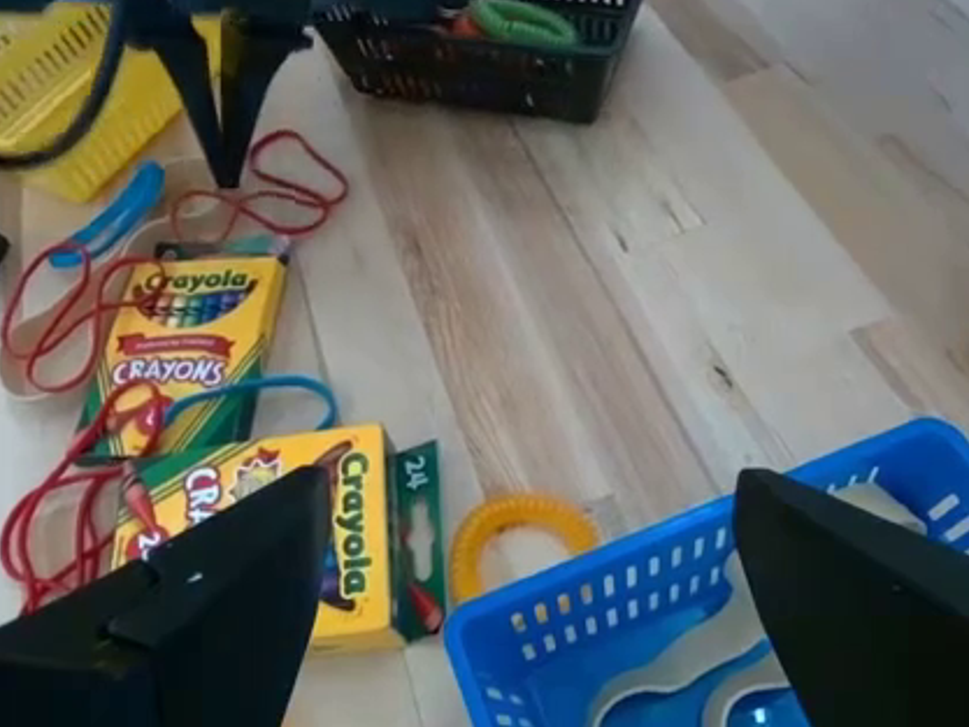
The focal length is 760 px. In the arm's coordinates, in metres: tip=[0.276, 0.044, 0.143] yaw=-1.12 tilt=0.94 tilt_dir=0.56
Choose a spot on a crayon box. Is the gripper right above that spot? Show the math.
Crayon box: pixel (187, 342)
Spot straight below the gripper: (569, 692)
Error right in the picture ~ -0.153 m
Error up in the picture ~ 0.142 m
Picture right, in the arm's axes = (cos(yaw), sin(yaw)) = (cos(-1.12), sin(-1.12)) = (0.436, -0.900)
Picture up, in the arm's axes = (-sin(yaw), cos(yaw)) = (0.900, 0.436)
Move = error right * picture right + error up * picture up = -0.153 * (0.436, -0.900) + 0.142 * (0.900, 0.436) = (0.061, 0.200) m
New position = tip + move = (0.276, 0.044) + (0.061, 0.200) = (0.337, 0.244) m
Length of the move = sqrt(0.061**2 + 0.200**2) = 0.209 m
Lined up (within 0.02 m)? 0.209 >= 0.02, so no
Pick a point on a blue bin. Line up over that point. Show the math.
Blue bin: pixel (579, 623)
Spot straight below the gripper: (569, 692)
Error right in the picture ~ 0.005 m
Error up in the picture ~ 0.017 m
Picture right, in the arm's axes = (cos(yaw), sin(yaw)) = (cos(-1.12), sin(-1.12)) = (0.436, -0.900)
Picture up, in the arm's axes = (-sin(yaw), cos(yaw)) = (0.900, 0.436)
Move = error right * picture right + error up * picture up = 0.005 * (0.436, -0.900) + 0.017 * (0.900, 0.436) = (0.017, 0.003) m
New position = tip + move = (0.276, 0.044) + (0.017, 0.003) = (0.293, 0.047) m
Length of the move = sqrt(0.017**2 + 0.003**2) = 0.017 m
Already lined up (within 0.02 m)? 0.017 < 0.02, so yes
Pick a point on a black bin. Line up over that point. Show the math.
Black bin: pixel (412, 63)
Spot straight below the gripper: (569, 692)
Error right in the picture ~ -0.056 m
Error up in the picture ~ 0.290 m
Picture right, in the arm's axes = (cos(yaw), sin(yaw)) = (cos(-1.12), sin(-1.12)) = (0.436, -0.900)
Picture up, in the arm's axes = (-sin(yaw), cos(yaw)) = (0.900, 0.436)
Move = error right * picture right + error up * picture up = -0.056 * (0.436, -0.900) + 0.290 * (0.900, 0.436) = (0.237, 0.177) m
New position = tip + move = (0.276, 0.044) + (0.237, 0.177) = (0.513, 0.221) m
Length of the move = sqrt(0.237**2 + 0.177**2) = 0.296 m
Already lined up (within 0.02 m)? 0.296 >= 0.02, so no
